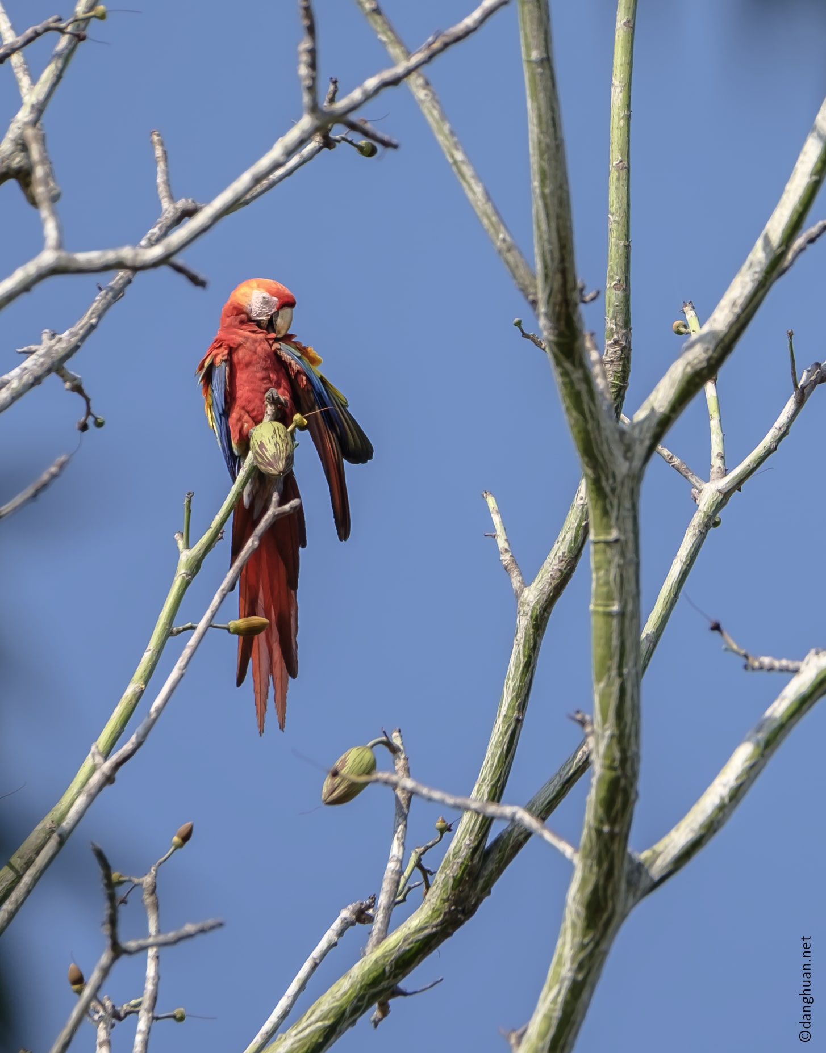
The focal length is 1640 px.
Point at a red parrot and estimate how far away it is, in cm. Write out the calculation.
Pixel: (234, 417)
Opposite edges: (266, 278), (282, 726)
Size in the image = sqrt((282 - 266)^2 + (726 - 278)^2) = 448 px
Real size ≈ 92.1 cm
Depth = focal length * real size / size in the image = 1640 * 92.1 / 448 = 337.2 cm
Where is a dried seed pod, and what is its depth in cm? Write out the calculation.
Pixel: (346, 769)
Opposite edges: (325, 804), (369, 747)
Size in the image = sqrt((369 - 325)^2 + (804 - 747)^2) = 72 px
Real size ≈ 10.4 cm
Depth = focal length * real size / size in the image = 1640 * 10.4 / 72 = 236.9 cm
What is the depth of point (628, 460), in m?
1.841
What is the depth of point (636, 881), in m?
1.853
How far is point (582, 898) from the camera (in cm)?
183.8
